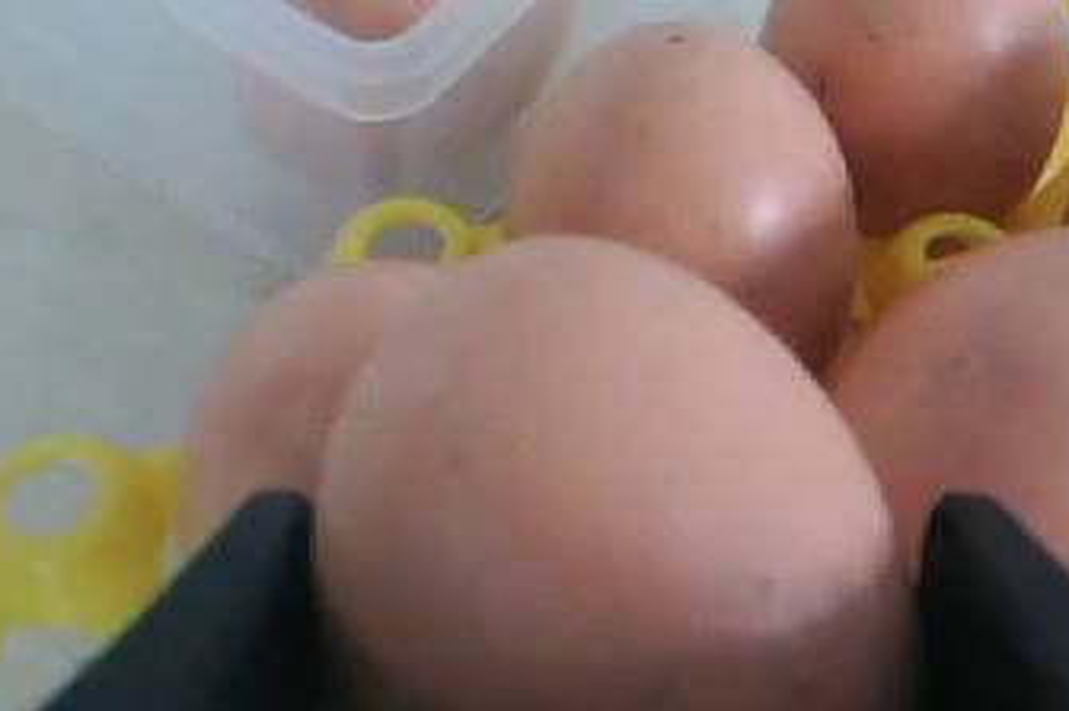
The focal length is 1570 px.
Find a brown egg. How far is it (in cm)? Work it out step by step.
Location: (614, 588)
Endpoints: (327, 628), (911, 628)
Apparent span = 911 - 327 = 584 px
True span ≈ 3.7 cm
Distance = focal length · true span / apparent span = 1570 · 3.7 / 584 = 9.9 cm
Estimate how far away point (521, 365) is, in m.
0.099
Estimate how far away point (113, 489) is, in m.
0.167
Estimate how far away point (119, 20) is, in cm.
21.3
